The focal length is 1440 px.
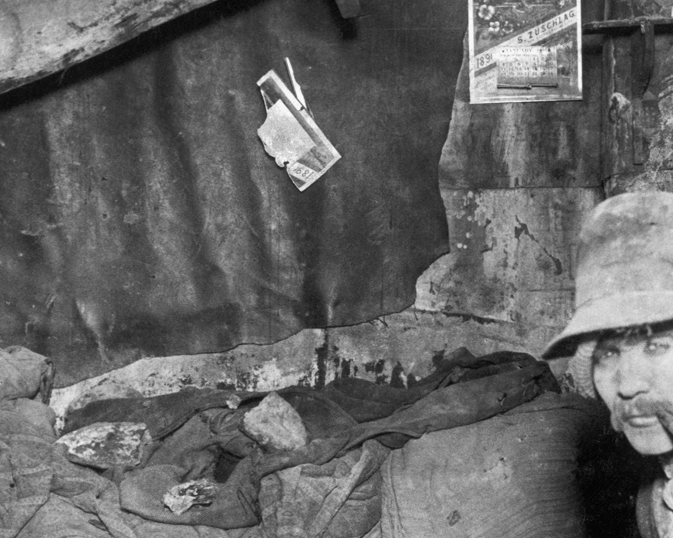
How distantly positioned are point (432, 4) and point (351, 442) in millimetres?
1947

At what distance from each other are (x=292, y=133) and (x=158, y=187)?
1.91 ft

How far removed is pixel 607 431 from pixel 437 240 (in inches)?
57.6

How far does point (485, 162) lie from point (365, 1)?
78cm

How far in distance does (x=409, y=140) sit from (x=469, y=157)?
246 mm

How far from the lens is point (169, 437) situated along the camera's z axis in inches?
196

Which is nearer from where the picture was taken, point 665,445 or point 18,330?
point 665,445

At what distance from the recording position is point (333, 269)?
230 inches

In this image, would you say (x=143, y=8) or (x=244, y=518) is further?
(x=143, y=8)

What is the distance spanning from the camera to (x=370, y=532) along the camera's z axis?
14.5ft

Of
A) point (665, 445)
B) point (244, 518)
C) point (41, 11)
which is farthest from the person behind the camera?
point (41, 11)

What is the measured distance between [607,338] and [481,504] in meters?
1.94

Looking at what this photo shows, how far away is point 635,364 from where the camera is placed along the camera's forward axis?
2.51 m

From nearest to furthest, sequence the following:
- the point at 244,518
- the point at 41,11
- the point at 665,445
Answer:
the point at 665,445 < the point at 244,518 < the point at 41,11

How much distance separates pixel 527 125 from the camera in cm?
575

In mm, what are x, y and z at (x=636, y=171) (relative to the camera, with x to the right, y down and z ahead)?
(1138, -370, 5452)

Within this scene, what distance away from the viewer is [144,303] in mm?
5879

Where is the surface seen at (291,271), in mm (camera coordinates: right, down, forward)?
(-179, 12, 5868)

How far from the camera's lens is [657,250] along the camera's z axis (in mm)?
2517

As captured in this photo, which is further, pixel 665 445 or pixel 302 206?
pixel 302 206

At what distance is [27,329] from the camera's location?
231 inches

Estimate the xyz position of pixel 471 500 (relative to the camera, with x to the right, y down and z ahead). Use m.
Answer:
(0.42, 0.71, 4.40)

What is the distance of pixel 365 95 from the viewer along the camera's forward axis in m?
5.77
